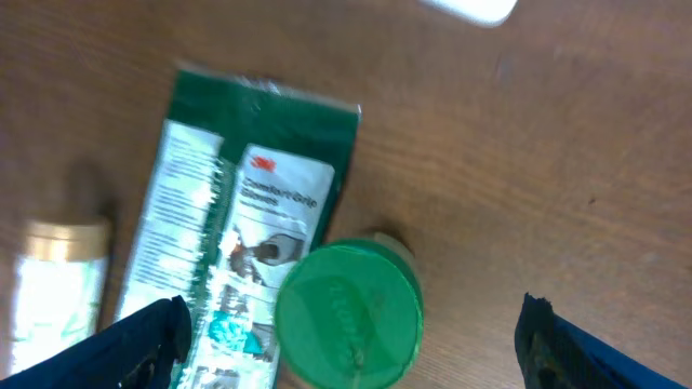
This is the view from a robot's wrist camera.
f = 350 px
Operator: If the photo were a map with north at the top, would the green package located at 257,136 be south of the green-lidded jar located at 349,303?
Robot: no
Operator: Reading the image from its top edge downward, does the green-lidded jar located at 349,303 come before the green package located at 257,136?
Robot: no
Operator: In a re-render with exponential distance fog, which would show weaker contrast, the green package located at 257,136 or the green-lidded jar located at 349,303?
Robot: the green package
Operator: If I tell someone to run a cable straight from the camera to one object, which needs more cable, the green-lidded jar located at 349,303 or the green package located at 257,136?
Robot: the green package
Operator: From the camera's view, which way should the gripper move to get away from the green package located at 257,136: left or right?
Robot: right
